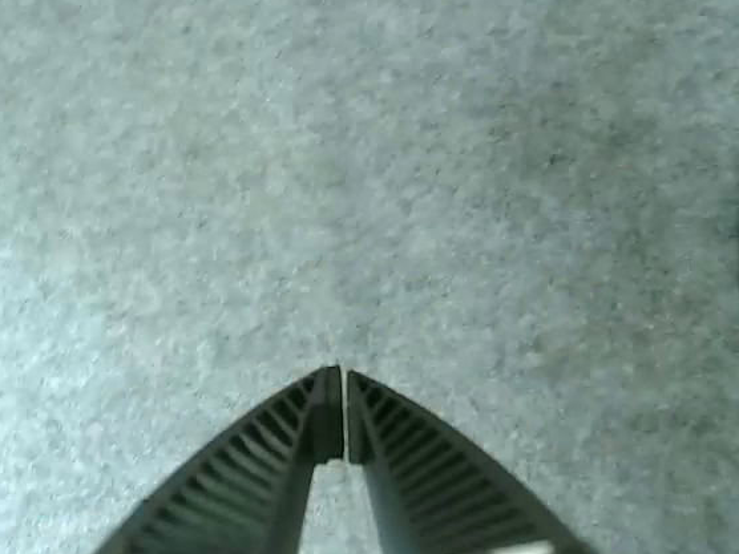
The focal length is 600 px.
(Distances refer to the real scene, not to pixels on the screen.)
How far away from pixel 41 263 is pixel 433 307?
0.674 feet

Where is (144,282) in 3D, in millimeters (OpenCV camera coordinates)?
(-114, 3, 307)

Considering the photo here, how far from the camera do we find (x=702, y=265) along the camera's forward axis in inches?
10.43

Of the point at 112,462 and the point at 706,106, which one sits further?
the point at 112,462

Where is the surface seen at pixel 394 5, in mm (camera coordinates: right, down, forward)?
(12, -132, 293)

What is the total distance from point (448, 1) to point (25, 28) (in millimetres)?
225

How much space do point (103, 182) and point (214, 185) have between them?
2.39 inches

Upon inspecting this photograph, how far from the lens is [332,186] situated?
29.3 centimetres

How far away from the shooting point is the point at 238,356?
0.296 meters

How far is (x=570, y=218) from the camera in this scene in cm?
27.5

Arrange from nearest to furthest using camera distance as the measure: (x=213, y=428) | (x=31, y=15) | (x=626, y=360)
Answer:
(x=626, y=360) → (x=213, y=428) → (x=31, y=15)

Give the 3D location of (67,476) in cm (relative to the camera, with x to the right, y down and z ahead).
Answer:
(-15.4, 10.2, 30.8)

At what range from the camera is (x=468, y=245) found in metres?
0.282

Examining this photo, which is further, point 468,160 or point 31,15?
point 31,15

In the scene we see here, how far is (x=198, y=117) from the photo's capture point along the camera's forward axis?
1.006 ft

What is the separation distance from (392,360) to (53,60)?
23.9 centimetres

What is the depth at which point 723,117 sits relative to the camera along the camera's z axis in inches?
10.51

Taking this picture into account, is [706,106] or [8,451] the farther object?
[8,451]

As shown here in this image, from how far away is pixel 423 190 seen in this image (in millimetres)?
287

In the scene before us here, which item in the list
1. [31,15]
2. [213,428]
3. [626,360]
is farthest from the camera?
[31,15]

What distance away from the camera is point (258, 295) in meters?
0.296

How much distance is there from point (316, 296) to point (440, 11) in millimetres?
150

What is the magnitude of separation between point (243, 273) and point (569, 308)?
156 millimetres
